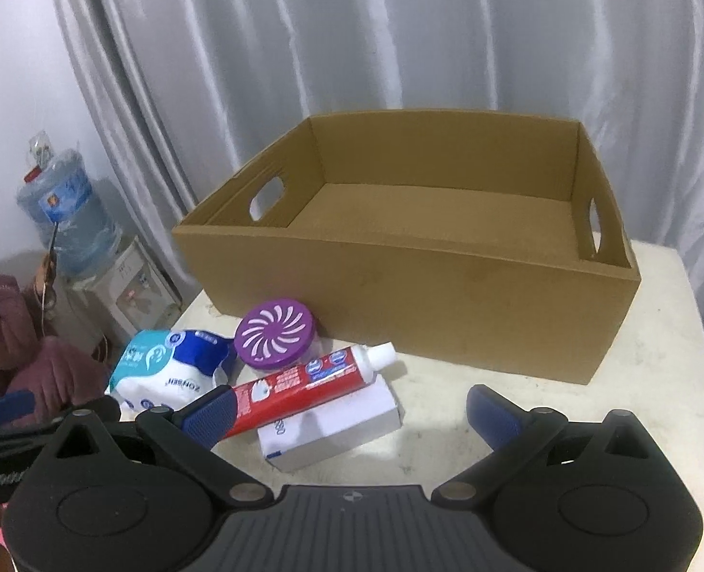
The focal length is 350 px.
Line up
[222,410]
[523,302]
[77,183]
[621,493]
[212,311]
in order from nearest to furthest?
[621,493] < [222,410] < [523,302] < [212,311] < [77,183]

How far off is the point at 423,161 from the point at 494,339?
278mm

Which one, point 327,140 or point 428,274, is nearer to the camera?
point 428,274

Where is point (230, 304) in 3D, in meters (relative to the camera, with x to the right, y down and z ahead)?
(-0.115, 0.016, 0.323)

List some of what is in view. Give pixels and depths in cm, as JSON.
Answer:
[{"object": "toothpaste tube", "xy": [302, 384], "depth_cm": 21.9}, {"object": "box wall", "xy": [428, 302], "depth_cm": 22.0}]

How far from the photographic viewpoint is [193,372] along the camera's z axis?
0.23 meters

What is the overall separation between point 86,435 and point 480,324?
0.21 metres

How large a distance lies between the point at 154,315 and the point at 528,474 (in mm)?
1131

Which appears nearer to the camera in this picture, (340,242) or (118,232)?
(340,242)

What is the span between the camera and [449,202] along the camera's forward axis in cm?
41.0

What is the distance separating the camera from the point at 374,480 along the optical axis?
20.9 centimetres

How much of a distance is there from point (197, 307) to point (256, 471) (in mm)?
201

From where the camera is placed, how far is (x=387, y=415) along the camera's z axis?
0.22 m

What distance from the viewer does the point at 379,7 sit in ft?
1.39

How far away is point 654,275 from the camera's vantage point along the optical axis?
28.1 centimetres

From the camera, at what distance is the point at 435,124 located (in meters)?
0.38

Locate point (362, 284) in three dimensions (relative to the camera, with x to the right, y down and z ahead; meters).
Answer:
(0.007, -0.001, 0.230)

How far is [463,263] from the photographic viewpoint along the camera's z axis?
0.19 meters
